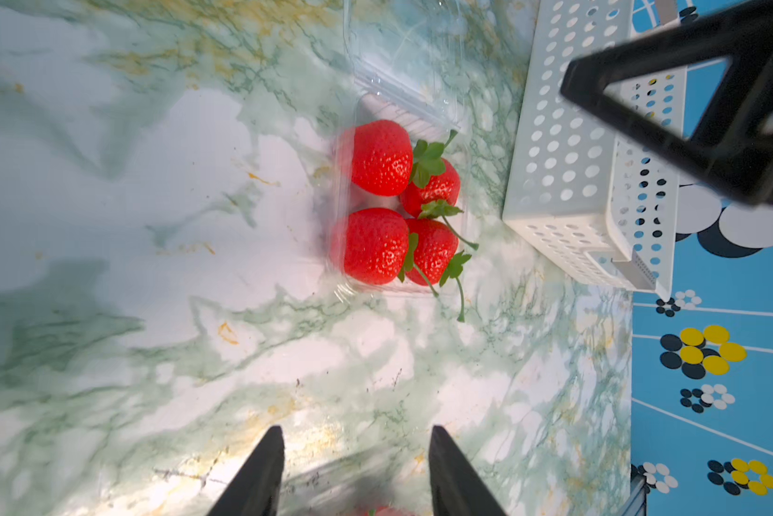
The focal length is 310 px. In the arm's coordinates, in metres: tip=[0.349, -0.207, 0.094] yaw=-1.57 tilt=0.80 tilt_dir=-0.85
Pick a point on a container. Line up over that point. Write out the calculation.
Container: pixel (402, 40)
Going straight down, the gripper lands at: (253, 376)
Error right in the image ≈ 0.098 m
Error up in the image ≈ 0.196 m
Image right, in the arm's axes = (cos(yaw), sin(yaw)) = (cos(-1.57), sin(-1.57)) = (0.001, -1.000)
Image up, in the arm's axes = (-sin(yaw), cos(yaw)) = (1.000, 0.001)
Move = error right × image right + error up × image up = 0.098 × (0.001, -1.000) + 0.196 × (1.000, 0.001) = (0.196, -0.098) m
Goal = tip + move = (0.349, -0.207) + (0.196, -0.098) = (0.545, -0.305) m
Length of the move = √(0.196² + (-0.098)²) = 0.219 m
Already lined up (within 0.02 m)? 0.219 ≥ 0.02, so no
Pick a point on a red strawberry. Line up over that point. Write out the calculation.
Red strawberry: pixel (384, 153)
Going straight down, the gripper lands at: (253, 376)
Error right in the image ≈ 0.061 m
Error up in the image ≈ 0.110 m
Image right, in the arm's axes = (cos(yaw), sin(yaw)) = (cos(-1.57), sin(-1.57)) = (0.001, -1.000)
Image up, in the arm's axes = (-sin(yaw), cos(yaw)) = (1.000, 0.001)
Move = error right × image right + error up × image up = 0.061 × (0.001, -1.000) + 0.110 × (1.000, 0.001) = (0.110, -0.061) m
Goal = tip + move = (0.349, -0.207) + (0.110, -0.061) = (0.459, -0.268) m
Length of the move = √(0.110² + (-0.061)²) = 0.126 m
Already lined up (within 0.02 m)? 0.126 ≥ 0.02, so no
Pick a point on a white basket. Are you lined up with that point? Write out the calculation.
White basket: pixel (590, 200)
Going straight down, the gripper lands at: (253, 376)
Error right in the image ≈ 0.221 m
Error up in the image ≈ 0.098 m
Image right, in the arm's axes = (cos(yaw), sin(yaw)) = (cos(-1.57), sin(-1.57)) = (0.001, -1.000)
Image up, in the arm's axes = (-sin(yaw), cos(yaw)) = (1.000, 0.001)
Move = error right × image right + error up × image up = 0.221 × (0.001, -1.000) + 0.098 × (1.000, 0.001) = (0.098, -0.221) m
Goal = tip + move = (0.349, -0.207) + (0.098, -0.221) = (0.447, -0.428) m
Length of the move = √(0.098² + (-0.221)²) = 0.242 m
Lined up (within 0.02 m)? 0.242 ≥ 0.02, so no
